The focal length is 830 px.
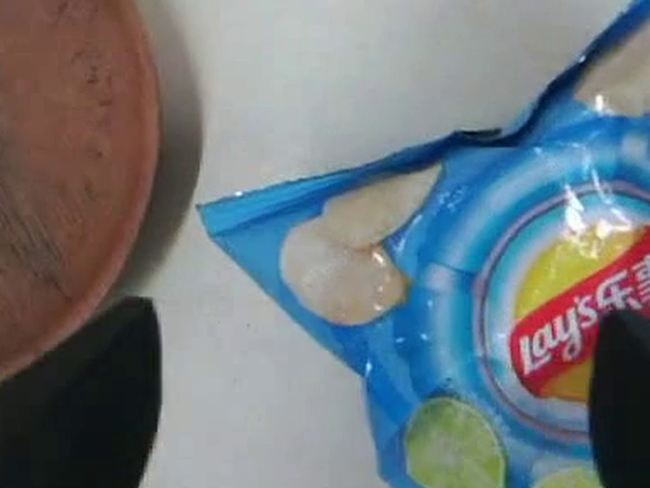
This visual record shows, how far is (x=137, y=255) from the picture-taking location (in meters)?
0.24

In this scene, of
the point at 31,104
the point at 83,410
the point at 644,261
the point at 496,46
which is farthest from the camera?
the point at 31,104

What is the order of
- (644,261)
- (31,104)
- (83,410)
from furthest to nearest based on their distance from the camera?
(31,104)
(644,261)
(83,410)

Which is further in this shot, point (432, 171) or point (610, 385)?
point (432, 171)

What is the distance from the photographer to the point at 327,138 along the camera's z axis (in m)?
0.22

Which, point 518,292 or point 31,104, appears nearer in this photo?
point 518,292

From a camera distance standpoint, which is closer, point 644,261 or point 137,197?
point 644,261

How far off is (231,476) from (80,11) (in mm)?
133

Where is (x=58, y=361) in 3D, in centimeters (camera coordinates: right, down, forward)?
(-3.0, 1.3, 9.7)

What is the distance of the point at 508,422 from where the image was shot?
0.17 meters

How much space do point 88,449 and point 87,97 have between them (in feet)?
0.50

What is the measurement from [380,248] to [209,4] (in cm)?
9.2

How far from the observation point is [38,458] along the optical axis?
83 millimetres

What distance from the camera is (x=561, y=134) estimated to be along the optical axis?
16.5cm

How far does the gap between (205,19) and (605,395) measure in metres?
0.15

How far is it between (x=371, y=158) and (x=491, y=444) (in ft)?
0.26

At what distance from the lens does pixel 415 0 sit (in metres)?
0.21

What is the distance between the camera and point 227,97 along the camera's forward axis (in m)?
0.22

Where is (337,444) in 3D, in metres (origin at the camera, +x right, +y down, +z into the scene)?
(0.004, 0.053, 0.228)

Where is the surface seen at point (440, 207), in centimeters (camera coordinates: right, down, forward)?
(2.4, -0.7, 17.2)

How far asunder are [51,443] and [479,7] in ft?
0.52

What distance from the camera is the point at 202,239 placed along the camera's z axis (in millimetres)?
230

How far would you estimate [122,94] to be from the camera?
226mm
